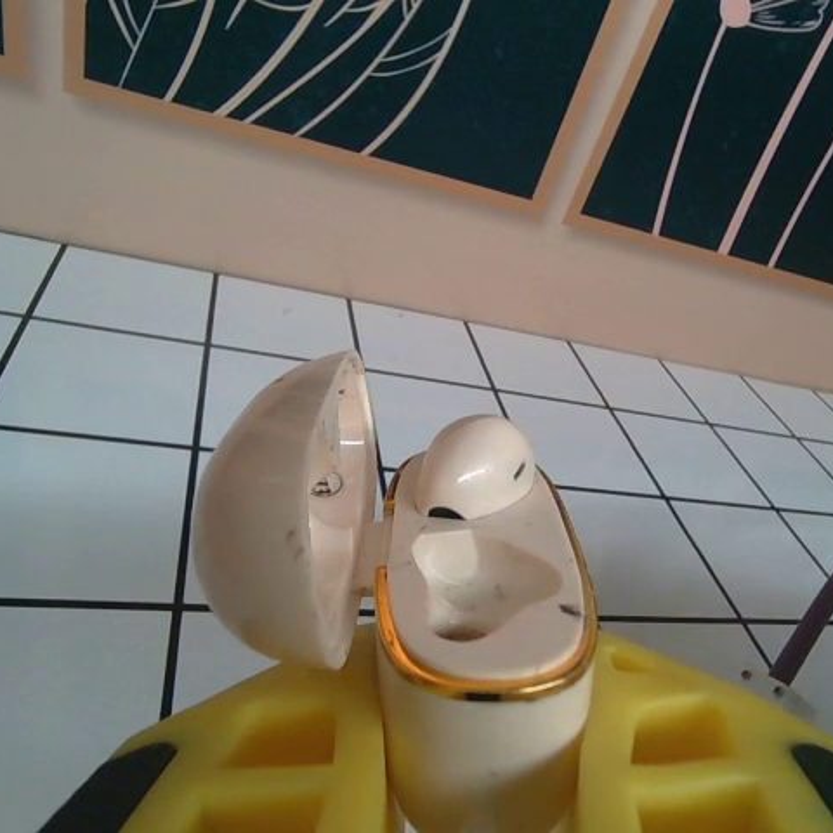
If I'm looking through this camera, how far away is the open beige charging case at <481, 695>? 2.3 in
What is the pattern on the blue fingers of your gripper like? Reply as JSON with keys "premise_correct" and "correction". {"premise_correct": false, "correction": "The gripper fingers are yellow, not blue, and have recessed openings rather than a pattern."}
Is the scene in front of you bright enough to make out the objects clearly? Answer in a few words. Yes, it's well lit
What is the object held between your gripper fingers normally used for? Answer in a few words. Storing and charging wireless earbuds
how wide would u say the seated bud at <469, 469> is 0.6 in
